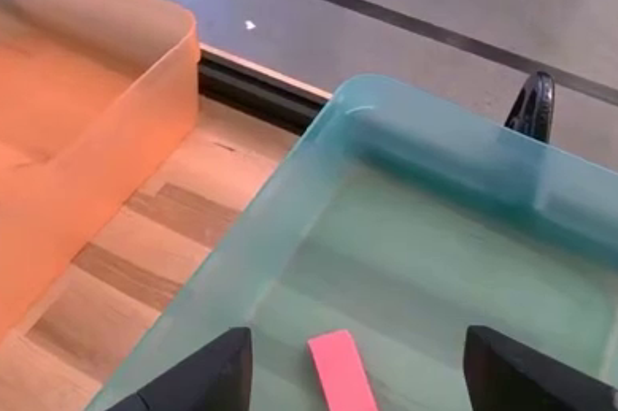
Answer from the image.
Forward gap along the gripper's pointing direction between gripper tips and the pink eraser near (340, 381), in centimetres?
about 11.1 cm
